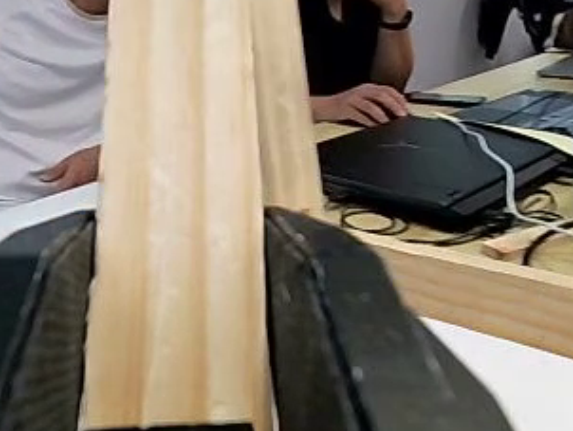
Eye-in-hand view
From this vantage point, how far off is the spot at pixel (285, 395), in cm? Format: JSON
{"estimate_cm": 8.0}

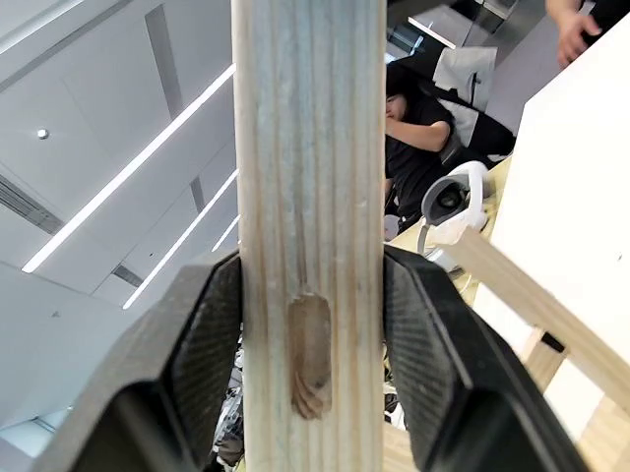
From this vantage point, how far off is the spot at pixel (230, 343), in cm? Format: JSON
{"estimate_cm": 7.6}

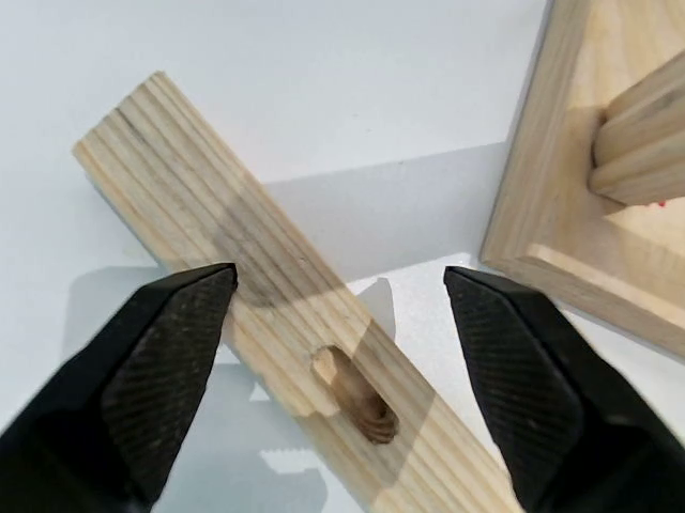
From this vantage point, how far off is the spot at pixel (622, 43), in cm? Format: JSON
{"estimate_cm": 15.1}

